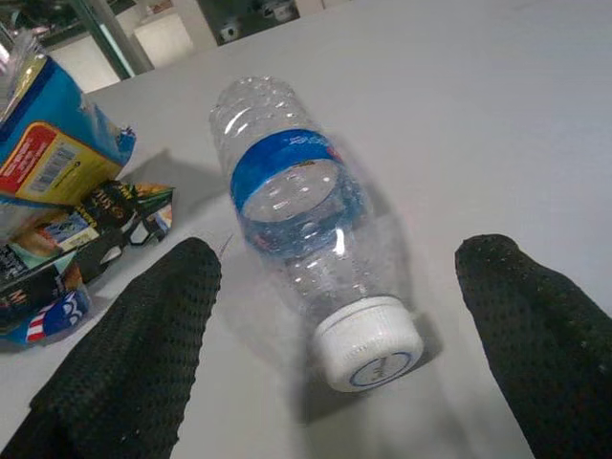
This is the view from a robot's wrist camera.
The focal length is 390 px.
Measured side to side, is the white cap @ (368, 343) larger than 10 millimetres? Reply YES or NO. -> YES
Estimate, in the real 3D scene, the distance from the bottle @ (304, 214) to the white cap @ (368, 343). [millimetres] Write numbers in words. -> fifty-four millimetres
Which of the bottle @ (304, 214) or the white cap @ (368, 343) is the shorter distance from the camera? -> the white cap
